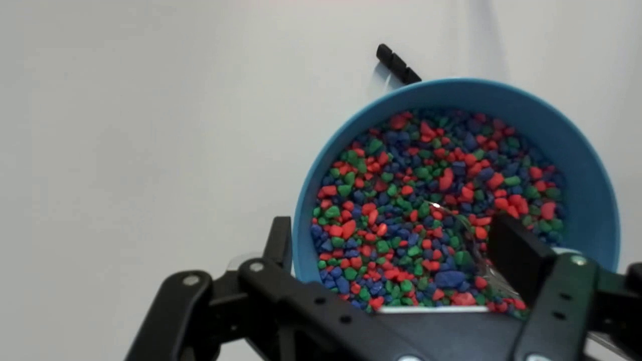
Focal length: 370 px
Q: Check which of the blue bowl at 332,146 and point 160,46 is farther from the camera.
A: Point 160,46, it's more distant.
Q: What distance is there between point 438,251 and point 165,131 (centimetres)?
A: approx 19.8 centimetres
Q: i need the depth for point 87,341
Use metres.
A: Looks like 0.268 metres.
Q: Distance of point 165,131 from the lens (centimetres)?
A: It's roughly 25.6 centimetres from the lens.
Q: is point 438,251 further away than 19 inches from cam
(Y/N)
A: N
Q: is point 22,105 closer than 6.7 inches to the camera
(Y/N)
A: N
